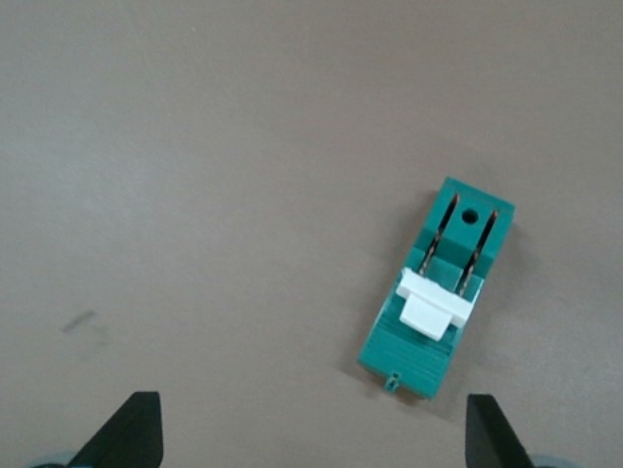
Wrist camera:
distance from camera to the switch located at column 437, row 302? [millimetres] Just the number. 255
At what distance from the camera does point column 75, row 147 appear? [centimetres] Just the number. 35.9
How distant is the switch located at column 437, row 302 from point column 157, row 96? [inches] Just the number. 9.6
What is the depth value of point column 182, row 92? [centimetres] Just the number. 36.9
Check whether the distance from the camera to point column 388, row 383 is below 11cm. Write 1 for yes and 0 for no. 0
